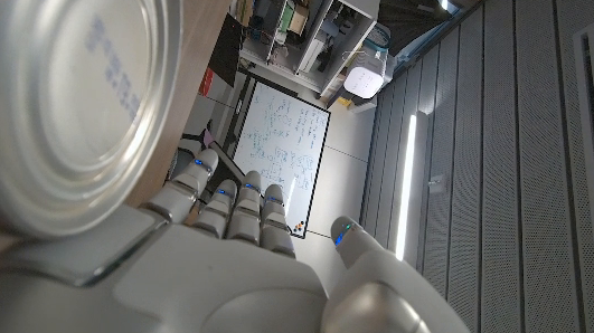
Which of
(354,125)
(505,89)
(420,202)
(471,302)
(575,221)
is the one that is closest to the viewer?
(575,221)

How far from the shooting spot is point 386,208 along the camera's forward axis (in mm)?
2281

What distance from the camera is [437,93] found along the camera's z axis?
83.52 inches

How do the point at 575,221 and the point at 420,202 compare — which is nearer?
the point at 575,221

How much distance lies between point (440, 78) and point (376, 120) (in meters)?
0.842

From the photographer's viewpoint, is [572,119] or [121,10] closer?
[121,10]

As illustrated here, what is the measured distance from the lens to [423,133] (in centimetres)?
211.6

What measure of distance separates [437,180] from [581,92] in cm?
81.4

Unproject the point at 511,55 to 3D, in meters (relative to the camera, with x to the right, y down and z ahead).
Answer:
(1.335, -0.635, 1.604)

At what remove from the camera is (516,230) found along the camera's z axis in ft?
4.160

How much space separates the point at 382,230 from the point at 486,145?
1.019m

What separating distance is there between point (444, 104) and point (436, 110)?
7.0 cm

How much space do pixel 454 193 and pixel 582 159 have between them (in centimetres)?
62.2

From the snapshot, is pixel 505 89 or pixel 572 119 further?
pixel 505 89

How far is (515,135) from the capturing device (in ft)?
4.689

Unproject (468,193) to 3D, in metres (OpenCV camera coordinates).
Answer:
(1.083, 0.164, 1.582)

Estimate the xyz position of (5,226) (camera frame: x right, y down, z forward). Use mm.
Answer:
(-46, 9, 38)

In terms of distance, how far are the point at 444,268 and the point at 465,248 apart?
188 mm

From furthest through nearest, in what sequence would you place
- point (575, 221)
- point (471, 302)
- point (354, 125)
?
point (354, 125), point (471, 302), point (575, 221)

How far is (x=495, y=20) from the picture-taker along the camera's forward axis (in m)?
1.807

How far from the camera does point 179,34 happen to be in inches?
3.08

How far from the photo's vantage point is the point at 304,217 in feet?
7.219

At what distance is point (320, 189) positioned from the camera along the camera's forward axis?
2553 millimetres
